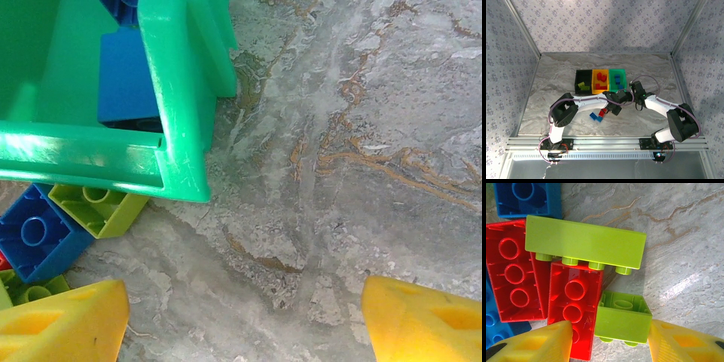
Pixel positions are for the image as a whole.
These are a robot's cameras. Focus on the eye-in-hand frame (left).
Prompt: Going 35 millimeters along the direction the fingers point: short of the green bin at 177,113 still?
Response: no

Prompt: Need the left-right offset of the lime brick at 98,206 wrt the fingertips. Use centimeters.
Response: left by 6.7 centimeters

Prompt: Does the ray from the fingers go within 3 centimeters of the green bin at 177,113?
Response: no

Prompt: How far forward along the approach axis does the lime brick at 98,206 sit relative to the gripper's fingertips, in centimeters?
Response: 4.7 centimeters

